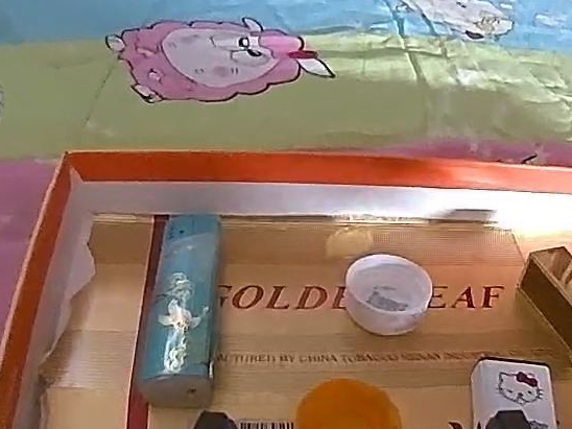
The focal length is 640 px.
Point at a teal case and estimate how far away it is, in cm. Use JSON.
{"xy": [177, 324], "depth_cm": 19.3}
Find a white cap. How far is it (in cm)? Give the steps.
Location: (389, 292)
Edges: (343, 289), (430, 301)
Size in the image = sqrt((430 - 343)^2 + (301 - 289)^2) = 88 px
Actual size ≈ 3.0 cm
Distance from the camera = focal length * actual size / size in the image = 640 * 3.0 / 88 = 21.8 cm
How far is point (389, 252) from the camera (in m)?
0.25
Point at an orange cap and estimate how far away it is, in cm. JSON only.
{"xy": [348, 428], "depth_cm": 18.0}
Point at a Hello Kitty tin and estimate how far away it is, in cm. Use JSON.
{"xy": [519, 387], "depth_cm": 19.6}
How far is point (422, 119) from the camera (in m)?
0.33
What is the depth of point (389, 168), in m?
0.25
